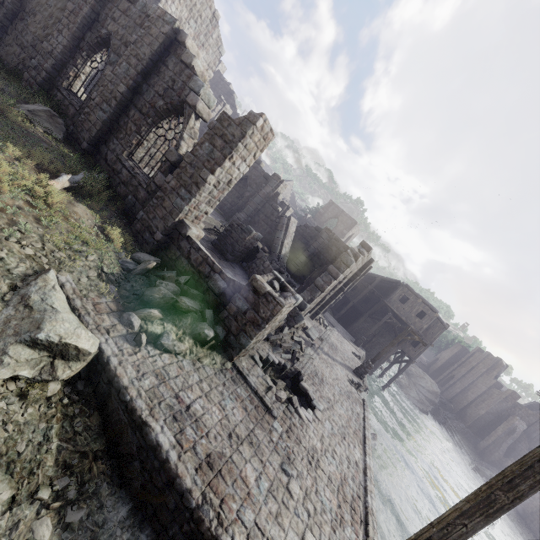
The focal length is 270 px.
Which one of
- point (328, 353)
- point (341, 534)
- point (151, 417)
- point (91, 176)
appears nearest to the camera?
point (151, 417)

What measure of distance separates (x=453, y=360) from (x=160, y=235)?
76.8 metres

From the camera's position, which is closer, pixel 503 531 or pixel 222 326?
pixel 222 326

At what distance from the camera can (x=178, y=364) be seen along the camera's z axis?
6.45m

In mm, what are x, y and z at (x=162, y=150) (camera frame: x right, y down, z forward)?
(-5351, -5938, 13430)

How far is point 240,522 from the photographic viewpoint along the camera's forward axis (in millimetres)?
4594

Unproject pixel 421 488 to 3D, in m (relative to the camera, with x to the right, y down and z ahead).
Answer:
(9.75, 14.04, 17.38)

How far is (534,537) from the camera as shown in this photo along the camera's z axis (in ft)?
83.5

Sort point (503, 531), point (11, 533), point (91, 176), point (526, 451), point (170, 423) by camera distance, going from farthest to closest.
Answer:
point (526, 451) > point (503, 531) > point (91, 176) > point (170, 423) > point (11, 533)

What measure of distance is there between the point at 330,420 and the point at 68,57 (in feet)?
61.9

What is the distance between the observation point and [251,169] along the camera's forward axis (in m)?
24.7

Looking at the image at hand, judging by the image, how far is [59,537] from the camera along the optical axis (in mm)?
3660

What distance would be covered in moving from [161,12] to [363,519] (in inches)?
691

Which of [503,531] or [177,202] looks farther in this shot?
[503,531]

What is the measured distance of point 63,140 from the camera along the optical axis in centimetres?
1034

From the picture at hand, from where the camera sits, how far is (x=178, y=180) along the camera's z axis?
9172mm

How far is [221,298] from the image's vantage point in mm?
8617

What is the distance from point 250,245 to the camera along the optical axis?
14516mm

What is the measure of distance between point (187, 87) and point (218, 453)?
37.1ft

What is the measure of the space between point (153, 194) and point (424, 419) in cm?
4224

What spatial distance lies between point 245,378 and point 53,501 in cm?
478

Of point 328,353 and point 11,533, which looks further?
point 328,353

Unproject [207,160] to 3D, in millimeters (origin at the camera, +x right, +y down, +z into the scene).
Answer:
(-2066, -3592, 8875)
